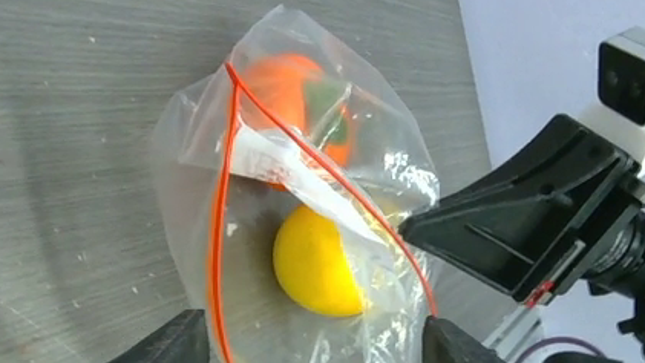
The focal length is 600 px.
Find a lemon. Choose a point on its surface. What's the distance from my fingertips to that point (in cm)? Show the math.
Where the fingertips would meet: at (312, 323), depth: about 14.9 cm
Lemon: at (313, 271), depth: about 36.3 cm
Ahead = object depth - fingertip depth = 36.3 - 14.9 = 21.4 cm
Right of the fingertips: about -0.3 cm
Down from the fingertips: about -0.7 cm
Total distance = sqrt(ahead^2 + right^2 + down^2) = sqrt(21.4^2 + (-0.3)^2 + (-0.7)^2) = 21.4 cm
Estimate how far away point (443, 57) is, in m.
0.701
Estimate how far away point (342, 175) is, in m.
0.280
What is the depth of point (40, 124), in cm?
27.8
